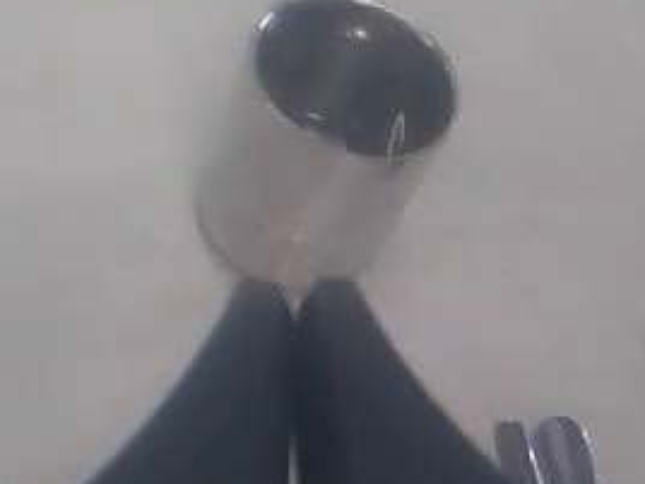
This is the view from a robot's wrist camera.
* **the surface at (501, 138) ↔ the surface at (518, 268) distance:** 0.062 meters.
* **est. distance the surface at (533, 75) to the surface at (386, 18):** 0.144 meters.
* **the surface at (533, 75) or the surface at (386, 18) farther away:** The surface at (533, 75).
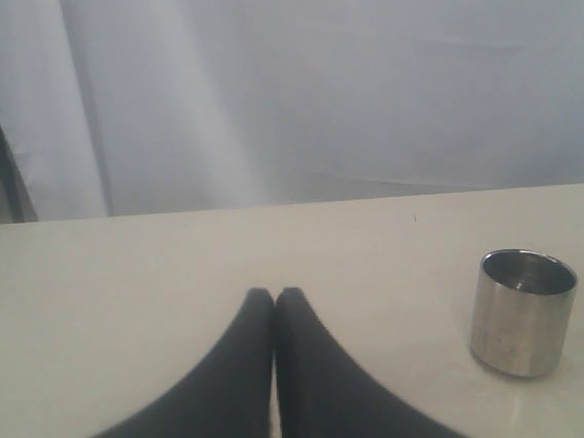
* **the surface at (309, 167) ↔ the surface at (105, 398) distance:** 0.567 meters.
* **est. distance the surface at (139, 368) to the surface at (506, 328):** 0.323 meters.
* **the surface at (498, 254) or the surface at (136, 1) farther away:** The surface at (136, 1).
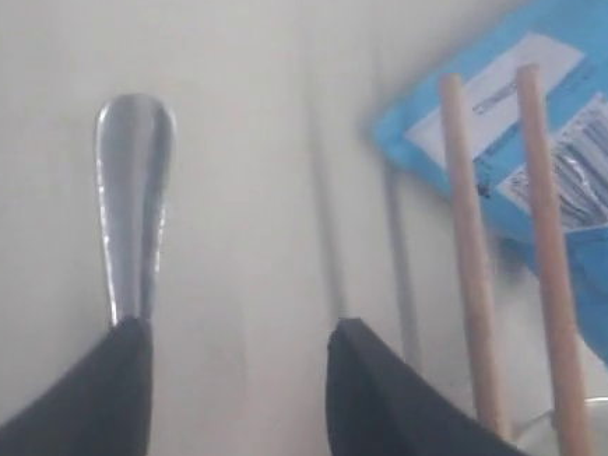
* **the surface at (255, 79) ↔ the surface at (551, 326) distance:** 0.092 meters.
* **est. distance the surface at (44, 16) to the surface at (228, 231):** 0.067 meters.
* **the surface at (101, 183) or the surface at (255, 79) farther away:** The surface at (255, 79).
